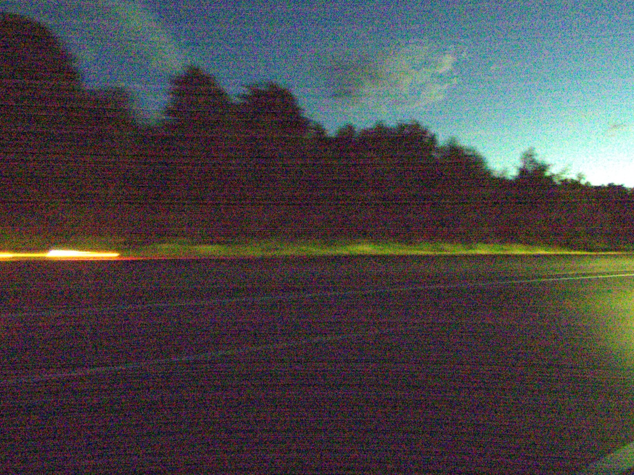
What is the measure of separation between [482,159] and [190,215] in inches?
1391

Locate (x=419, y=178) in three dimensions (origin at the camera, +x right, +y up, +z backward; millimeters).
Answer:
(11394, 6310, -43406)

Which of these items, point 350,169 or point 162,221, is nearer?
point 162,221

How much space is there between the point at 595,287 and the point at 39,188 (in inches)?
1280

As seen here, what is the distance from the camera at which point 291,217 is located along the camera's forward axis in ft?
123

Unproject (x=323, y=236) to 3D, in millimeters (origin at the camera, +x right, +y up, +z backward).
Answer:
(656, 55, -38179)

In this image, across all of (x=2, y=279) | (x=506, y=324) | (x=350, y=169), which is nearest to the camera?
(x=506, y=324)

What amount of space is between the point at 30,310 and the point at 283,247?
1068 inches

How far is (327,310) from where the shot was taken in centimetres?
784

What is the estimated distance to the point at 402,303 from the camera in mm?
9016

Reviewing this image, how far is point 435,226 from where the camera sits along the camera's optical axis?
48.1m

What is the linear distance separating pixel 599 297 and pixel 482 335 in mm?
6537

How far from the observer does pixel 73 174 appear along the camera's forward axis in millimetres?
25186

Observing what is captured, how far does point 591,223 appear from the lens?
206 feet

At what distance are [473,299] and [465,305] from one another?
134cm

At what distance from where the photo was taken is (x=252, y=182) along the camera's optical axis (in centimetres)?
3280

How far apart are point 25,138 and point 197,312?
24.1 metres

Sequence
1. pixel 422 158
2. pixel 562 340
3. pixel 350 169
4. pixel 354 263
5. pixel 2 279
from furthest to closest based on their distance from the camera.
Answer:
1. pixel 422 158
2. pixel 350 169
3. pixel 354 263
4. pixel 2 279
5. pixel 562 340

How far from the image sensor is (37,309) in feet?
24.3

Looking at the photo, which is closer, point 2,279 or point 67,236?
point 2,279

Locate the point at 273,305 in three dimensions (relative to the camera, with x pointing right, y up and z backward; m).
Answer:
(-0.92, -1.39, -8.24)

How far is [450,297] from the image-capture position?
398 inches

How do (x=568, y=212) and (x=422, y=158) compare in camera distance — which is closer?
(x=422, y=158)
